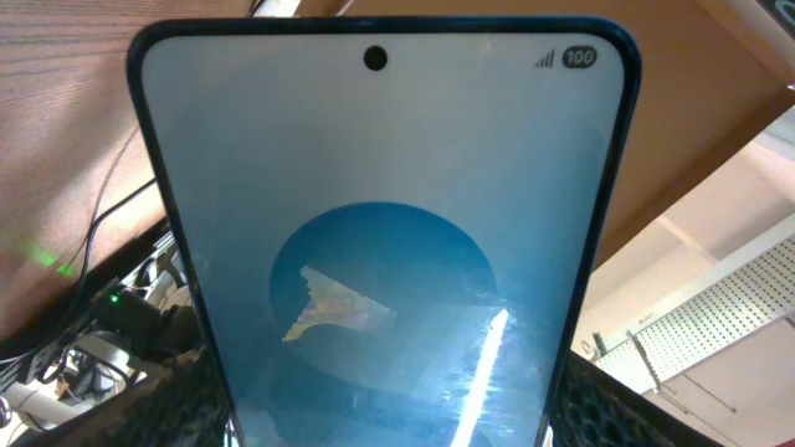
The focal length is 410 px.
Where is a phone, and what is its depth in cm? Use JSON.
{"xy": [385, 150], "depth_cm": 6.7}
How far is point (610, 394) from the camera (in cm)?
7.1
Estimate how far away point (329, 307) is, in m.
0.08
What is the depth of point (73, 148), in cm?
30.0
